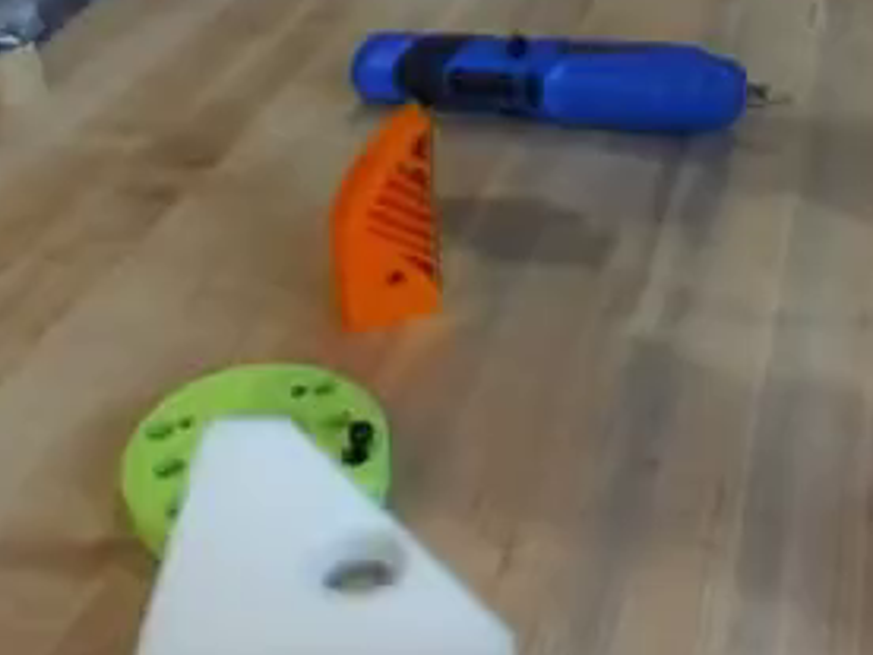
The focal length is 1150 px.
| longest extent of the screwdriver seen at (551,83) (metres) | 0.21 |
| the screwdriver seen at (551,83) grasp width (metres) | 0.04 |
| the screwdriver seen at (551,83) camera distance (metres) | 0.58 |
